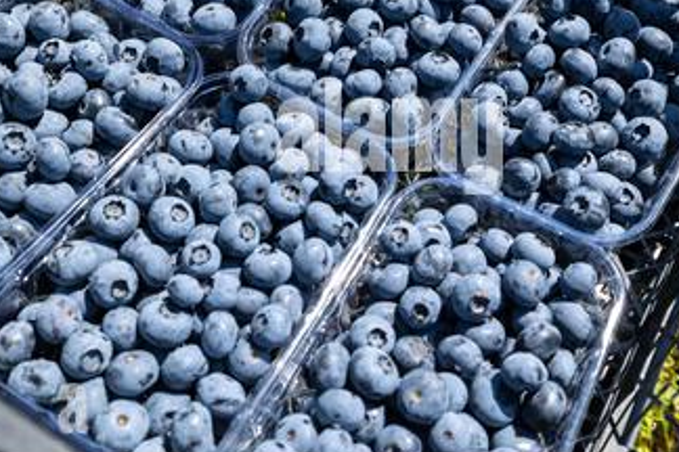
Query: Give me the direct distance from the clear plastic punnet at [80, 229] to the blueberry at [120, 425].
Result: 8.0 centimeters
Query: What's the z-distance of the pile of blueberries at [189, 277] from the camera?
Result: 46.7 centimeters
Query: Where along the depth axis is the blueberry at [120, 425], counting from the camera?
Result: 43.8 centimeters
Query: Say whether the clear plastic punnet at [80, 229] is located less than 29 centimeters from the camera that shot this.
Result: Nope
Query: Is the gap between the camera and the surface at [543, 358] smaller than 71 centimeters?
Result: Yep
Query: What distance separates the surface at [562, 247] from the camera?
Result: 50.0 centimeters
Query: please estimate depth for the surface at [575, 329]
Result: 47.6 centimeters
